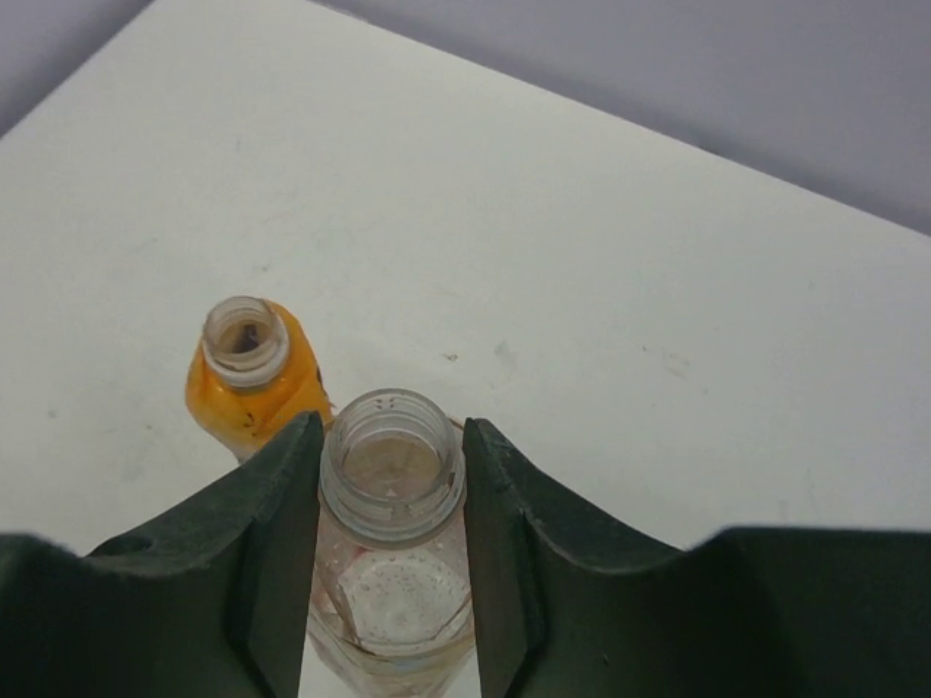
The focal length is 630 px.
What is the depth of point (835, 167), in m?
0.499
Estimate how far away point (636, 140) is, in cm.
54.4
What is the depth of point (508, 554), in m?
0.082
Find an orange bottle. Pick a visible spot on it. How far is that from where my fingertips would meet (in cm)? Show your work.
Where the fingertips would meet: at (391, 425), depth ≈ 14.9 cm
Orange bottle: at (256, 378), depth ≈ 23.1 cm
Ahead = object depth - fingertip depth = 23.1 - 14.9 = 8.2 cm
Right of the fingertips ≈ -5.1 cm
Down from the fingertips ≈ -0.7 cm
Straight-line distance = √(ahead² + right² + down²) = √(8.2² + (-5.1)² + (-0.7)²) = 9.7 cm
